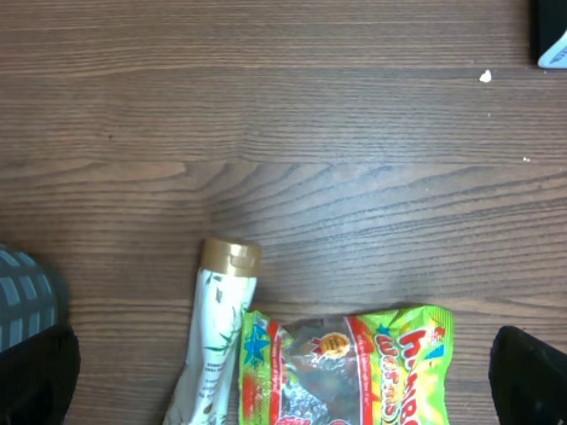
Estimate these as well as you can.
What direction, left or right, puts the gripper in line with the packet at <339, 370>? Right
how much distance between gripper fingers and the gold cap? Roughly 21.1 centimetres
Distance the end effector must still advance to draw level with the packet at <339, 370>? Roughly 14.8 centimetres
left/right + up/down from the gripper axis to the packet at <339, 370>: Right: 4.6 centimetres, then down: 17.6 centimetres
